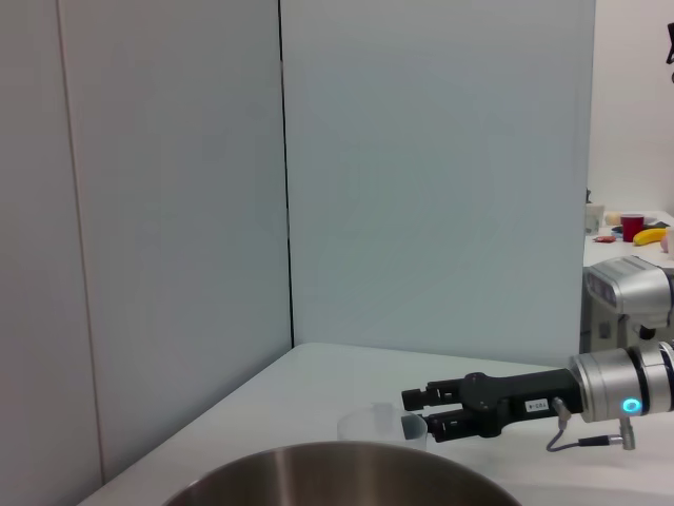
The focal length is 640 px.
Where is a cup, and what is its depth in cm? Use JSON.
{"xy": [633, 221], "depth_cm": 194.6}
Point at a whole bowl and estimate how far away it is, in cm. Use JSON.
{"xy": [344, 473], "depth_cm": 44.1}
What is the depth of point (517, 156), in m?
0.805
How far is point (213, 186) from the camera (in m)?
0.732
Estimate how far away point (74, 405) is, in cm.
55.3
